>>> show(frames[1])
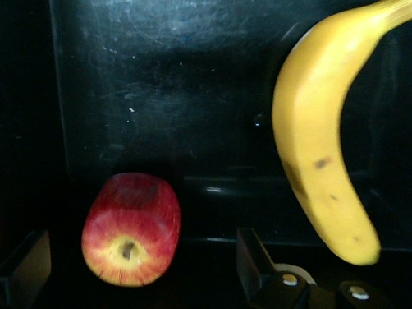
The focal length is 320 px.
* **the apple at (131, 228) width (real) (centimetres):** 6.0
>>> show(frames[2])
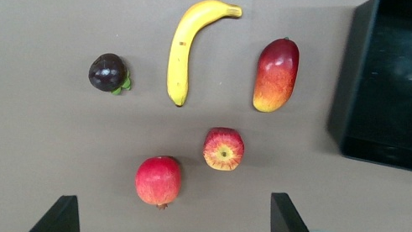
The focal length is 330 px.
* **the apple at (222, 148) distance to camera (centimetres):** 50.7
